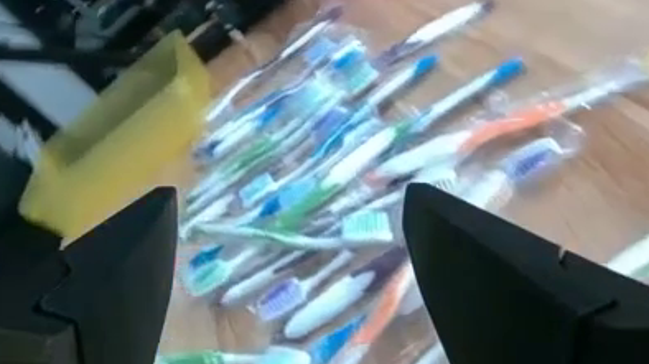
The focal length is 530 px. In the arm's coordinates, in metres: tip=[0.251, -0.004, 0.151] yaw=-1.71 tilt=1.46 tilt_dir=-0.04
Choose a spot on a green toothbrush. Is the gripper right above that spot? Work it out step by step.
Green toothbrush: at (284, 361)
Going straight down, the gripper lands: below the picture
Gap right in the picture ≈ -0.121 m
Gap up in the picture ≈ 0.098 m
Picture right, in the arm's axes = (cos(yaw), sin(yaw)) = (cos(-1.71), sin(-1.71)) = (-0.139, -0.990)
Picture up, in the arm's axes = (-sin(yaw), cos(yaw)) = (0.990, -0.139)
Move = gap right × picture right + gap up × picture up = -0.121 × (-0.139, -0.990) + 0.098 × (0.990, -0.139) = (0.114, 0.106) m
Goal = tip + move = (0.251, -0.004) + (0.114, 0.106) = (0.365, 0.102) m
Distance to move = √(0.114² + 0.106²) = 0.156 m
Lined up (within 0.02 m)? 0.156 ≥ 0.02, so no
